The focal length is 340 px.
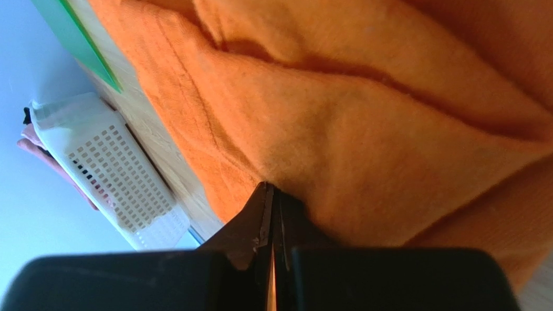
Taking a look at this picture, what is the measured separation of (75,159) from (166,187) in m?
0.166

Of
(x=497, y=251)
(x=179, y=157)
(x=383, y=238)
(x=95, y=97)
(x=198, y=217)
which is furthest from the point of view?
(x=95, y=97)

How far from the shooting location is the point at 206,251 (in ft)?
0.114

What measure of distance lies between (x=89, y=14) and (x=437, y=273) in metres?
0.312

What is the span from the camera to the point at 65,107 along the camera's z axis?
56.5 centimetres

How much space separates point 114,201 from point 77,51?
0.235 metres

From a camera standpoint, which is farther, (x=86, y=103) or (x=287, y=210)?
(x=86, y=103)

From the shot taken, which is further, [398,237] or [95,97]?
[95,97]

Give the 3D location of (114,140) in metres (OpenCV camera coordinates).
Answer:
(-0.255, -0.024, 0.531)

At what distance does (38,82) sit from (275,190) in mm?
681

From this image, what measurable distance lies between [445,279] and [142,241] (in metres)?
0.635

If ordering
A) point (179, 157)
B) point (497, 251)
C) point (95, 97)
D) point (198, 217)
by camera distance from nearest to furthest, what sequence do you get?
point (497, 251) < point (179, 157) < point (198, 217) < point (95, 97)

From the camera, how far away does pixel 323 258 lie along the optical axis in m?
0.033

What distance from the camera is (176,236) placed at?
66.2 cm

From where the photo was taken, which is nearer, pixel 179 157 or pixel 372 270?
pixel 372 270

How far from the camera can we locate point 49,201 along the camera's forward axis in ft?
2.340

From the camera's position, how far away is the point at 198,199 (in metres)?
0.423

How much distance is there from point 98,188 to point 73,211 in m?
0.300

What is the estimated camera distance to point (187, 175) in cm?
37.5

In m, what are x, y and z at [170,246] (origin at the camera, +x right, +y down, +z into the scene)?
(-0.204, 0.174, 0.653)

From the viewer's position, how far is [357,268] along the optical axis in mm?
33

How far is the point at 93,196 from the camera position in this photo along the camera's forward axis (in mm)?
517

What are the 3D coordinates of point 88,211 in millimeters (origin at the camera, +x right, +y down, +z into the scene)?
(-430, 128, 773)
